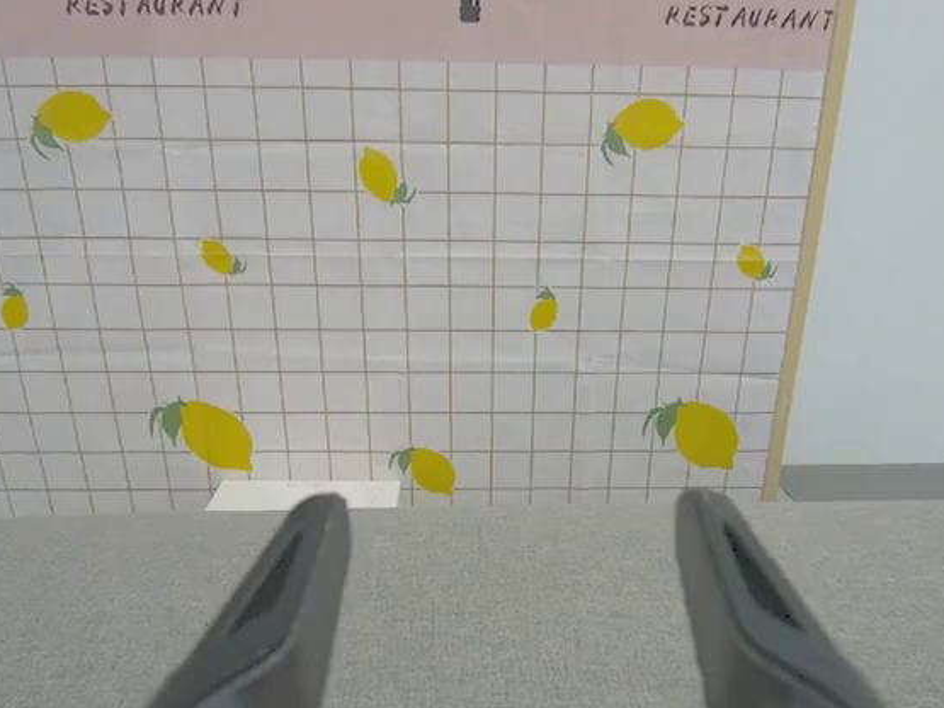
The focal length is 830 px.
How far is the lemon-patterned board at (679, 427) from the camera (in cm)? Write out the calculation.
Actual size ~ 12.1 cm
Edges: (647, 416), (737, 447)
Size in pixels = sqrt((737 - 647)**2 + (447 - 416)**2) = 95 px
Distance = focal length * actual size / size in pixels = 830 * 12.1 / 95 = 105.7 cm
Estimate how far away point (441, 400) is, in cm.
98.7
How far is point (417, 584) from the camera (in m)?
0.41
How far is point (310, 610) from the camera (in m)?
0.09
